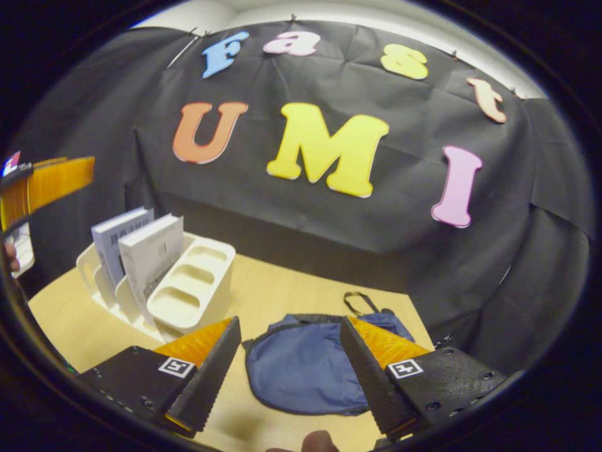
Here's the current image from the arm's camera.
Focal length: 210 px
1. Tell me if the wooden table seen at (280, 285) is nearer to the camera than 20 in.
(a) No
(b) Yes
(a)
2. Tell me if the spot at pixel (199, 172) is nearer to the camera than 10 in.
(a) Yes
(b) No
(b)
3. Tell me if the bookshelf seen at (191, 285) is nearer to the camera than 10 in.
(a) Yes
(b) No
(b)
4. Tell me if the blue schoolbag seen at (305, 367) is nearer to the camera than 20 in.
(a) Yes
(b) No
(a)
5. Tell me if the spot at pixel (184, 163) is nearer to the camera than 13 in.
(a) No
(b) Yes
(a)
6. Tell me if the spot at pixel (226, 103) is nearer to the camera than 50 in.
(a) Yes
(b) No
(a)
